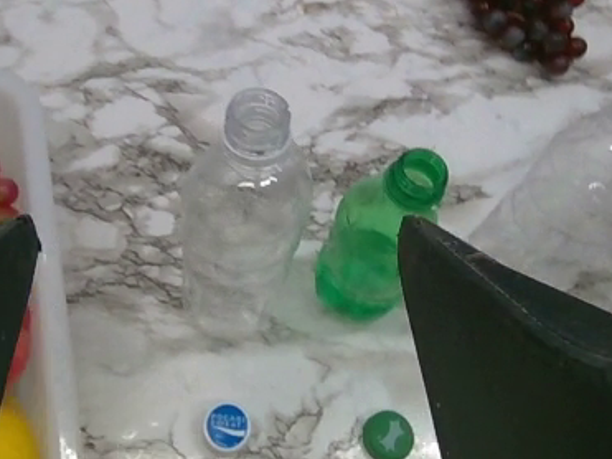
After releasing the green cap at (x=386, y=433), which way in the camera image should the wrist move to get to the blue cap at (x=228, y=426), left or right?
left
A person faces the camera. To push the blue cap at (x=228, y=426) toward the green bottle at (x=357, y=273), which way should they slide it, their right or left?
left
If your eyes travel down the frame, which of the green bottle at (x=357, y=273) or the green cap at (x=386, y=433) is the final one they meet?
the green cap
